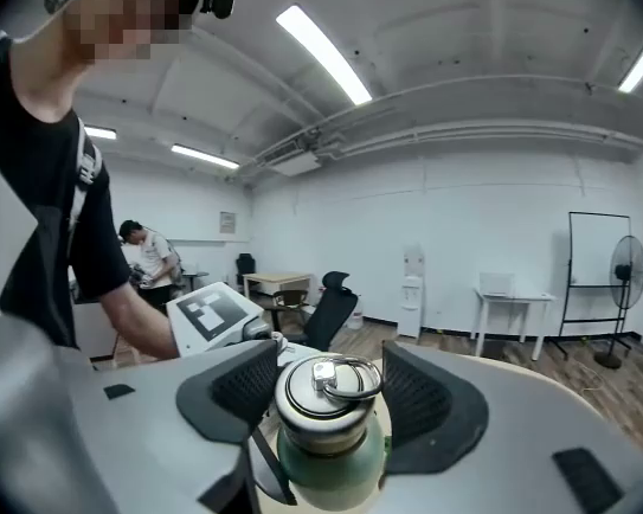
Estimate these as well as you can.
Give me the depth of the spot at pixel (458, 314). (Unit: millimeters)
1983 mm
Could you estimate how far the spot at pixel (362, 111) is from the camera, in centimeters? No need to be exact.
211 cm
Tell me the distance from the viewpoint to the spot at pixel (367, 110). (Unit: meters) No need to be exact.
2.08 m
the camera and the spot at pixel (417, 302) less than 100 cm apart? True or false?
False
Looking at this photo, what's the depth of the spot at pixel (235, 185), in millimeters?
4525 mm
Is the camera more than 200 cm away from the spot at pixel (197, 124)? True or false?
True
